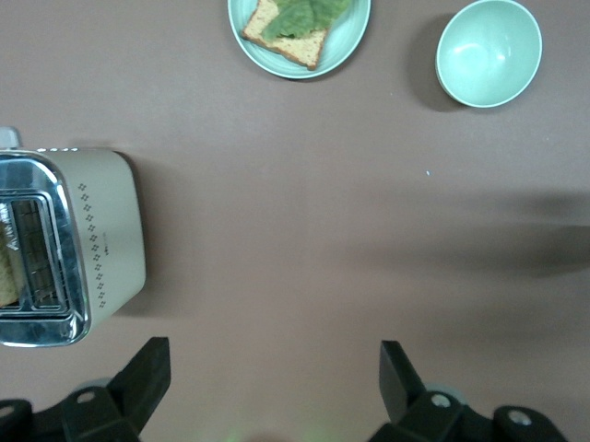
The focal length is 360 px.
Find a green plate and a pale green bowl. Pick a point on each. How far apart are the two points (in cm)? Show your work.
Green plate: at (345, 36), depth: about 51.1 cm
Pale green bowl: at (490, 45), depth: about 50.0 cm
Difference across the image: about 20.5 cm
Depth difference = 51.1 - 50.0 = 1.1 cm
Total distance = sqrt(difference across the image^2 + depth difference^2) = sqrt(20.5^2 + 1.1^2) = 20.5 cm
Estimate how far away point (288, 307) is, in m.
0.618
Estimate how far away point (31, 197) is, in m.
0.410
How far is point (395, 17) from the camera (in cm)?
50.9
